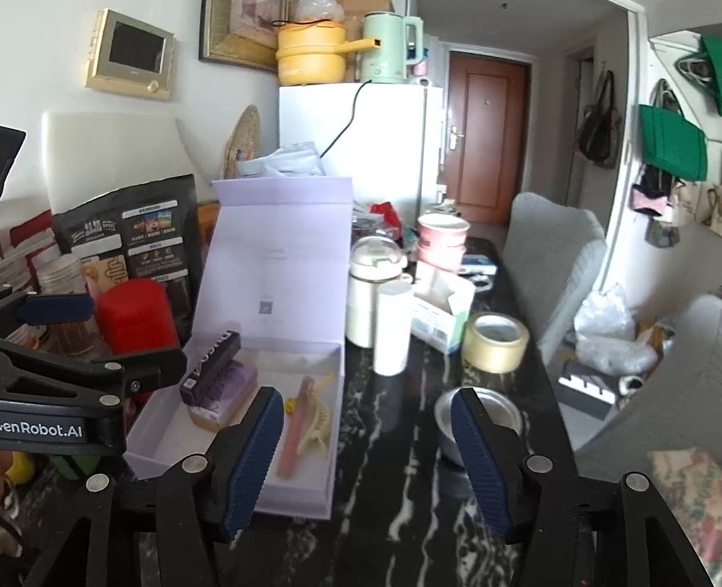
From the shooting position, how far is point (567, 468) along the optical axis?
332mm

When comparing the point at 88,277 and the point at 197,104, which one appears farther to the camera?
the point at 197,104

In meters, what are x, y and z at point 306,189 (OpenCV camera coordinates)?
(-0.084, -0.159, 0.518)

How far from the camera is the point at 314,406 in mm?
408

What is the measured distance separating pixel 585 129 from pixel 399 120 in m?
1.544

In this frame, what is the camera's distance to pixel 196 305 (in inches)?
19.85

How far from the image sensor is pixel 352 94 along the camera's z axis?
0.933 m

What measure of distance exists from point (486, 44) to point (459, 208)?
1.893 metres

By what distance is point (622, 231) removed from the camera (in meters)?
1.518

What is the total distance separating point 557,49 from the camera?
2273mm

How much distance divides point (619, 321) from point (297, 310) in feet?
6.368

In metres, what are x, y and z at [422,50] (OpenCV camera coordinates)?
(0.188, -0.761, 0.901)

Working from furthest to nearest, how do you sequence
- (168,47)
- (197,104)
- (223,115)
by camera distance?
(223,115), (197,104), (168,47)

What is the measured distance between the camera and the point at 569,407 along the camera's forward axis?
1344mm

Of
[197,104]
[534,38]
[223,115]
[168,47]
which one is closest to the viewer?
[168,47]

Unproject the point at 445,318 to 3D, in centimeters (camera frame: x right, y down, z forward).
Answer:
(12.7, 3.7, 52.0)

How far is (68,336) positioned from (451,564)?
0.456 m

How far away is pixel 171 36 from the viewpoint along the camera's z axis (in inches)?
20.40

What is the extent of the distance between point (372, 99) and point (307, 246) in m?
0.667

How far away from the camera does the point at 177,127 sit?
658mm

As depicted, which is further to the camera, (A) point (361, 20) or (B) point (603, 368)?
(B) point (603, 368)

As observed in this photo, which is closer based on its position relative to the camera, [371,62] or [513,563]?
[513,563]

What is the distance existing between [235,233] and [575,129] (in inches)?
120.98
